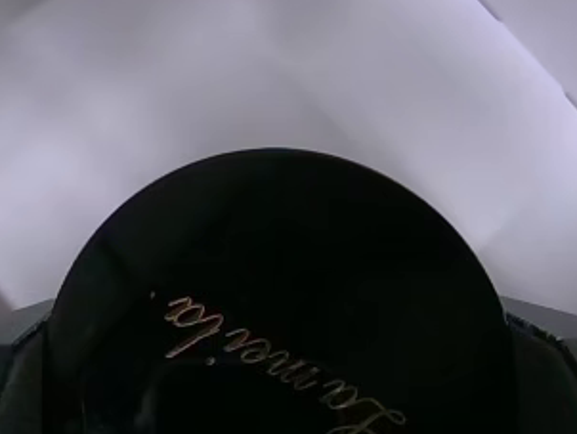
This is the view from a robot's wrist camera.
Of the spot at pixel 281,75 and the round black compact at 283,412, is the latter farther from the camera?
no
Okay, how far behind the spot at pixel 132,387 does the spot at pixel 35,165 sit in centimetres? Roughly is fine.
7
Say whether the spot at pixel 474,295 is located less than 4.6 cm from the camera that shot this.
no
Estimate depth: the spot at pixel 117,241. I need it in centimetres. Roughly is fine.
8
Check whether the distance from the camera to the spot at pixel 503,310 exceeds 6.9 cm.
yes
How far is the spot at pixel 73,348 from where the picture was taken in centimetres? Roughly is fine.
8
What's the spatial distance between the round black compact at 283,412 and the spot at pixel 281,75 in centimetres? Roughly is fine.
10
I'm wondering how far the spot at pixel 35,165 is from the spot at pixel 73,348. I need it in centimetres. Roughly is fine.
7
